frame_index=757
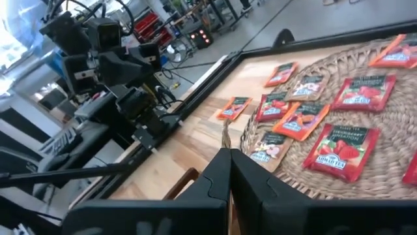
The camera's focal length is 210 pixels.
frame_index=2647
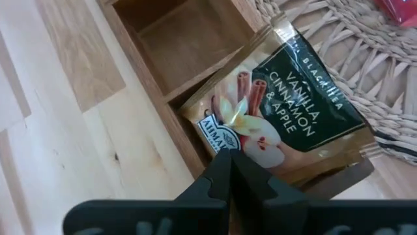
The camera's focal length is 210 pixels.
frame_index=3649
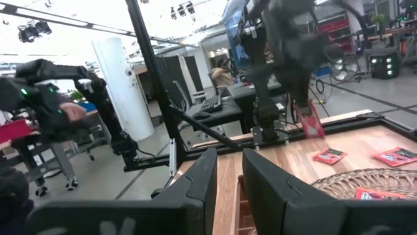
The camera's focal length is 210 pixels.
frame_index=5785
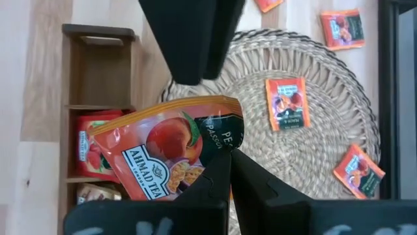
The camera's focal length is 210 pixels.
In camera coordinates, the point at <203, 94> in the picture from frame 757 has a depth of 645 mm.
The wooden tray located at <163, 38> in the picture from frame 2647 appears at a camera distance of 169 mm.
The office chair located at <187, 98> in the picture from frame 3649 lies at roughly 3608 mm from the camera.
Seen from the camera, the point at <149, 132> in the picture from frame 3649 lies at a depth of 4260 mm.
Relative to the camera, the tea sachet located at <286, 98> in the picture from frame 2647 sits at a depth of 91 mm.
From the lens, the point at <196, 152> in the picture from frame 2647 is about 113 mm away.
